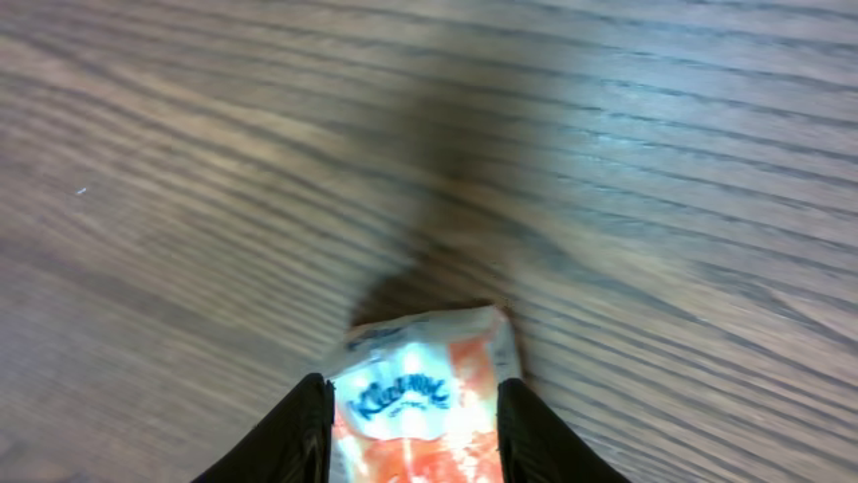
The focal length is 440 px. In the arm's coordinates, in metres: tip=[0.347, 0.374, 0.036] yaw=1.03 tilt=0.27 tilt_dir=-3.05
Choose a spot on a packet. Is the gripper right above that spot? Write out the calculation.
Packet: pixel (418, 368)
Where the gripper would land: (434, 365)
Offset right in the picture ≈ -0.004 m
Offset up in the picture ≈ -0.001 m
Picture right, in the arm's axes = (cos(yaw), sin(yaw)) = (cos(1.03), sin(1.03)) = (0.515, 0.857)
Picture up, in the arm's axes = (-sin(yaw), cos(yaw)) = (-0.857, 0.515)
Move = offset right * picture right + offset up * picture up = -0.004 * (0.515, 0.857) + (-0.001) * (-0.857, 0.515) = (-0.001, -0.004) m
New position = tip + move = (0.347, 0.374) + (-0.001, -0.004) = (0.346, 0.370) m
Distance to move = sqrt((-0.001)^2 + (-0.004)^2) = 0.004 m
Lined up (within 0.02 m)? 0.004 < 0.02, so yes
